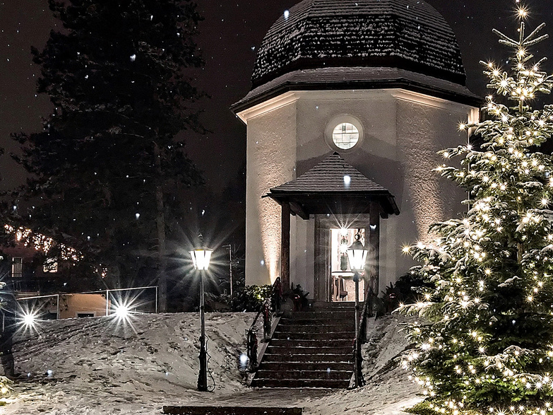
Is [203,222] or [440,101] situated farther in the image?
[203,222]

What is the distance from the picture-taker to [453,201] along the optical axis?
26696 mm

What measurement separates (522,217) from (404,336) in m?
8.14

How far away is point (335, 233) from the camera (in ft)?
86.2

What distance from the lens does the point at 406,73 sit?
2596cm

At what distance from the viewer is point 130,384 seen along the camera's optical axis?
16.7 metres

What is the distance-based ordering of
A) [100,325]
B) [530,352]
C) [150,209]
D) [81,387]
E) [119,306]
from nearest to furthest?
[530,352], [81,387], [100,325], [119,306], [150,209]

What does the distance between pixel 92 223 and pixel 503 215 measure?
26923 millimetres

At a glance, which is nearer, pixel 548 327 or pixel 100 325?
pixel 548 327

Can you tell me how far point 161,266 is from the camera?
34.5m

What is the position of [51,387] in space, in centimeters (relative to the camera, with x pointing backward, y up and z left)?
(-1581, -357, 446)

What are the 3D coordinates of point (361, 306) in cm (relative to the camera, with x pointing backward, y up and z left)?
(-2156, -270, -235)

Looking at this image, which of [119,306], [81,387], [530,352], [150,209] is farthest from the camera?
[150,209]

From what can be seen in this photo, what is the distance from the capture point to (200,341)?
1719 cm

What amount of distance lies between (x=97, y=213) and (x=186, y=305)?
1108 centimetres

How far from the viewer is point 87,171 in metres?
36.3

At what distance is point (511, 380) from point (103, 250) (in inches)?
1079

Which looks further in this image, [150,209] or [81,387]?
[150,209]

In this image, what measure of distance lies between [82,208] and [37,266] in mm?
22637

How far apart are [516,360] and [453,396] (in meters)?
1.12

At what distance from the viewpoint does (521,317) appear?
10988 millimetres

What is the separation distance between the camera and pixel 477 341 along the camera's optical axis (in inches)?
437

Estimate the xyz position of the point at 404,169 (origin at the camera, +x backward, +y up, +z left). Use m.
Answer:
(-25.51, 1.25, -4.17)
